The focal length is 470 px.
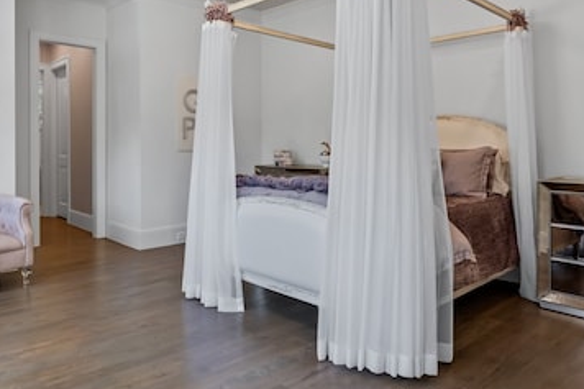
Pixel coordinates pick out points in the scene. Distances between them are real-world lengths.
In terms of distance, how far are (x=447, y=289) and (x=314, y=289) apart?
0.83 metres

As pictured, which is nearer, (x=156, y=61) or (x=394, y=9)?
(x=394, y=9)

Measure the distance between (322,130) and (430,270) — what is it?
3.66 m

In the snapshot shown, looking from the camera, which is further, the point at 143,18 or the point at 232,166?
the point at 143,18

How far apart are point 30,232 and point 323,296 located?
2.65 metres

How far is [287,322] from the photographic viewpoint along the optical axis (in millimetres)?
3421

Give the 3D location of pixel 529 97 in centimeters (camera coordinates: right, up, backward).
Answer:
(189, 81, -400)

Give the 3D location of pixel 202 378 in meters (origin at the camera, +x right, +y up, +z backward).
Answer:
(-0.50, -0.98, -2.57)

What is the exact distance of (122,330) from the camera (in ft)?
10.2

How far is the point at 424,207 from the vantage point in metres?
2.63

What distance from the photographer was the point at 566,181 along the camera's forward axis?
376cm

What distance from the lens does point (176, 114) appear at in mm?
5626

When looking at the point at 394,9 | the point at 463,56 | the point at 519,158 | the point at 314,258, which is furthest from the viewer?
the point at 463,56

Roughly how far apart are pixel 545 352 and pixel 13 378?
3066 millimetres

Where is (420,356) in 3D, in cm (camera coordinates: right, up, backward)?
(66, -84, -268)

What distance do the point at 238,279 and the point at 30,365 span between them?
58.6 inches

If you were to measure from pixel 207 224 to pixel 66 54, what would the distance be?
5039 millimetres

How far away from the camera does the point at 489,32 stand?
4.15m

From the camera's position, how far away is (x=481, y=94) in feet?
15.4

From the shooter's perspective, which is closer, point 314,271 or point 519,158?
point 314,271

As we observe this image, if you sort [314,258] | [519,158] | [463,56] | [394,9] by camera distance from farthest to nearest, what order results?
[463,56] → [519,158] → [314,258] → [394,9]

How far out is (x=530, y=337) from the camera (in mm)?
3335

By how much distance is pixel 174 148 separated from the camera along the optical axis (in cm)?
568
